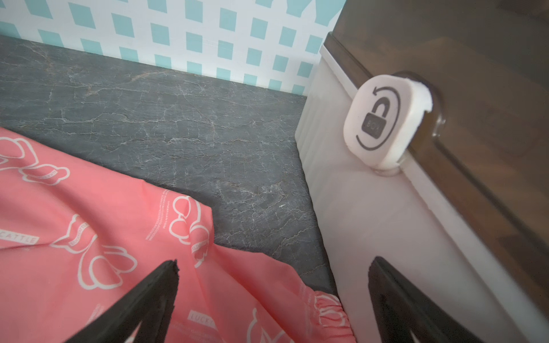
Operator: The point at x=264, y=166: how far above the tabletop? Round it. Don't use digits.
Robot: Zero centimetres
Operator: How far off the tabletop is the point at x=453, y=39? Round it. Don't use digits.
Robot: Eighteen centimetres
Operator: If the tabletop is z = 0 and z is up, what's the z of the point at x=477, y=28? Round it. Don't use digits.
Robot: Nineteen centimetres
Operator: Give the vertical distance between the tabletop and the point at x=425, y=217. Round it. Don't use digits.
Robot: Twelve centimetres
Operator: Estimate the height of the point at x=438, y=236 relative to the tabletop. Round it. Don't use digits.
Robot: Twelve centimetres
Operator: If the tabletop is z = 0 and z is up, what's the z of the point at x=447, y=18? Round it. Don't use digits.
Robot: Nineteen centimetres
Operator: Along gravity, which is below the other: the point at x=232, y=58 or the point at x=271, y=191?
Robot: The point at x=271, y=191
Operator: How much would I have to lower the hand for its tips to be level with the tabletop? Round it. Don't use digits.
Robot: Eight centimetres
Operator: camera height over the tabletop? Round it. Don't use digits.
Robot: Eighteen centimetres
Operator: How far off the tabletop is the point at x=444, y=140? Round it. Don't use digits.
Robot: Fifteen centimetres
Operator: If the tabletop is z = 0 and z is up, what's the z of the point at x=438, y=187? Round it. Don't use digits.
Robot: Thirteen centimetres
